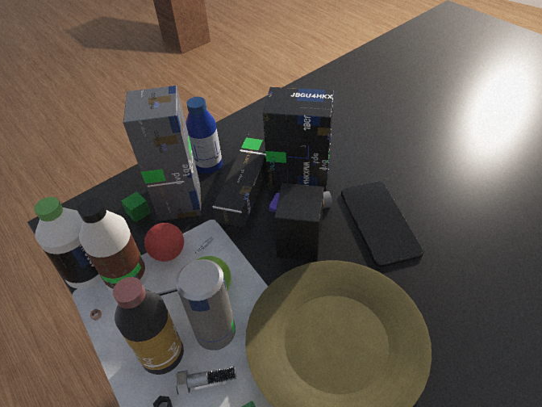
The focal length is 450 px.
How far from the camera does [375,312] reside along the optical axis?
0.600m

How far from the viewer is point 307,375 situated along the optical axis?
0.549 metres

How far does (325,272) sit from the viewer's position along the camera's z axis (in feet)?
2.081

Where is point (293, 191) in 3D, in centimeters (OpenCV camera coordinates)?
(3.3, -1.6, 63.4)

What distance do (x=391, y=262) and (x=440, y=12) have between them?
32.13 inches

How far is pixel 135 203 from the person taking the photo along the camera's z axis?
0.720 meters

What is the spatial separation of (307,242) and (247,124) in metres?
0.344

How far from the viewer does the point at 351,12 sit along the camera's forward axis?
250.0 cm

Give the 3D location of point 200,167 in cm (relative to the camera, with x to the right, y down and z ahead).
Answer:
(-12.4, -6.3, 79.2)

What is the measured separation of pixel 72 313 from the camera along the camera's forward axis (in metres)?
1.327

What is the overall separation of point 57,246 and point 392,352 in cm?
44.4

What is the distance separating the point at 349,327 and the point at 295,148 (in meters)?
0.275

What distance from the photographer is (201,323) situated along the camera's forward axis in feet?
1.714

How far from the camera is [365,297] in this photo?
2.009 feet

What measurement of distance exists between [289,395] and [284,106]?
0.389 meters

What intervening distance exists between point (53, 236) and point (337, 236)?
0.397 m

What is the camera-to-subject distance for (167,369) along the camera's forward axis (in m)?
0.558

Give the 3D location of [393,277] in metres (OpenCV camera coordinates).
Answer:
(0.176, 0.105, 0.640)
